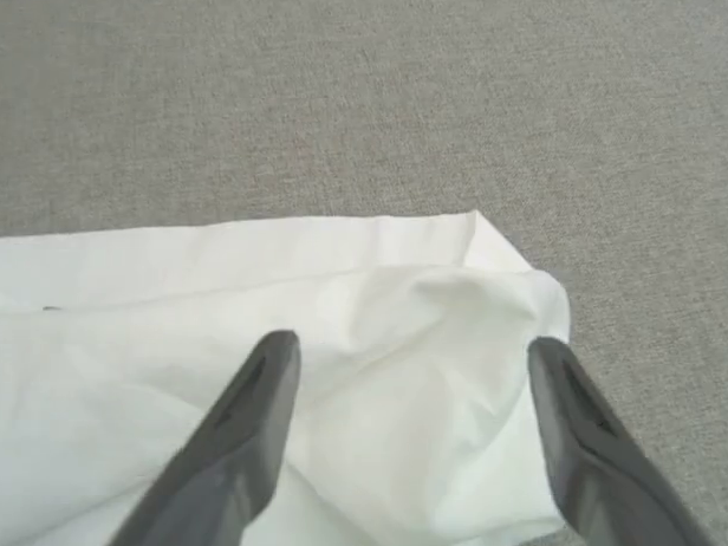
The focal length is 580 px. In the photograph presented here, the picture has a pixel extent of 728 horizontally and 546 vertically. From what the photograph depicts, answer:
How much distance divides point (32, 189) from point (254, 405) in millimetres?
145

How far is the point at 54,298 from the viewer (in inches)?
6.94

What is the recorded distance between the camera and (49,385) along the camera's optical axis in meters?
0.15

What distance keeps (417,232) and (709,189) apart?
0.333 feet

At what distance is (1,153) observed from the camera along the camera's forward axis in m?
0.20

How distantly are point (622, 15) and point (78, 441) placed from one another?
0.834ft

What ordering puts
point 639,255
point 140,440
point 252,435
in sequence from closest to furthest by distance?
point 252,435 → point 140,440 → point 639,255

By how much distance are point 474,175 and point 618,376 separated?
3.08 inches

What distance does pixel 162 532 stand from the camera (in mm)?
69

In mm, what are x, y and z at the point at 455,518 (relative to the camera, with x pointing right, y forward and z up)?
(22, 137, -59)

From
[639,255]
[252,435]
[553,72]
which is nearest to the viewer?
[252,435]

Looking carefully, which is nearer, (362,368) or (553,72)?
(362,368)

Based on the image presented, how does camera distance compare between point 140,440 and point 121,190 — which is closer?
point 140,440

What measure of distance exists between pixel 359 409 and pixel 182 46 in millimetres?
164

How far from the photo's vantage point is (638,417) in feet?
0.52

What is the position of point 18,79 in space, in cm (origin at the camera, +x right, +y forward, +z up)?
(-13.0, 22.4, 7.3)

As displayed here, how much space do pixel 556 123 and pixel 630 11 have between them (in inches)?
3.22

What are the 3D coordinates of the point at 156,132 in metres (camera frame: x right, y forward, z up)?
(-0.072, 0.206, 0.049)

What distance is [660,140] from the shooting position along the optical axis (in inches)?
7.97

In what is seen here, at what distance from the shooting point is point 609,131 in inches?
8.07

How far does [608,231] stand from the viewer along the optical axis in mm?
185

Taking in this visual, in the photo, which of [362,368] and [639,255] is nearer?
[362,368]

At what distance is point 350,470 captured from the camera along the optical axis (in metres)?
0.14
